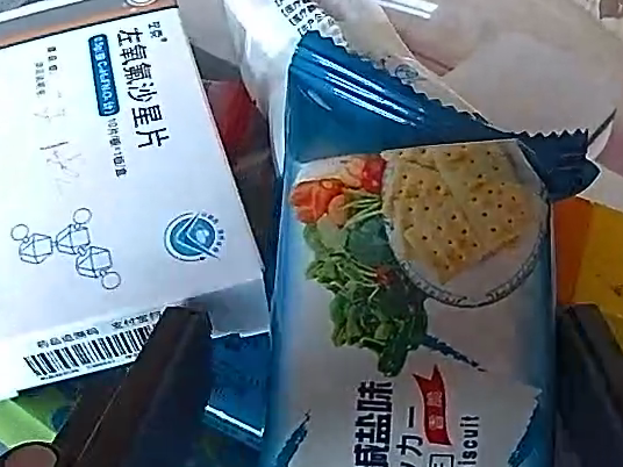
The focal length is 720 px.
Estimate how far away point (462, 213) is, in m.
0.112
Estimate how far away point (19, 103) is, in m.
0.151
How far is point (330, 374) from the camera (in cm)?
9.8
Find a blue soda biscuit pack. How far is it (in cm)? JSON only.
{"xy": [410, 410], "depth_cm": 9.6}
